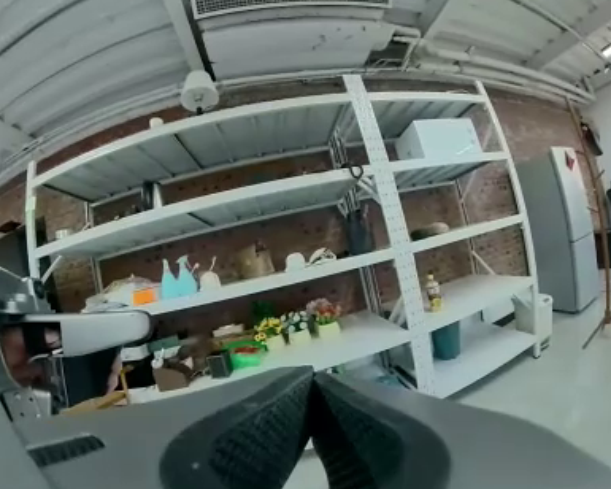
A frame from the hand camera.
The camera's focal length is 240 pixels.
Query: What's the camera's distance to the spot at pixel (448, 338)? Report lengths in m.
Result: 1.33
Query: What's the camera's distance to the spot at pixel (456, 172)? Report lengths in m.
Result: 1.57
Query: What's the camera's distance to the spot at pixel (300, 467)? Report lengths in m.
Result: 0.99
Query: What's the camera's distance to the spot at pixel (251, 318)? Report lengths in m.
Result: 1.67
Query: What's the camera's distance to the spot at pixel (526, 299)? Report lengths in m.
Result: 1.32
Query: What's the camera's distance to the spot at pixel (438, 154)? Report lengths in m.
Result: 1.23
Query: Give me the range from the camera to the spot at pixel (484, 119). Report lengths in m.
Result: 2.05
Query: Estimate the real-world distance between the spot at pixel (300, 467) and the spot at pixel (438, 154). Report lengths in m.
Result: 1.90
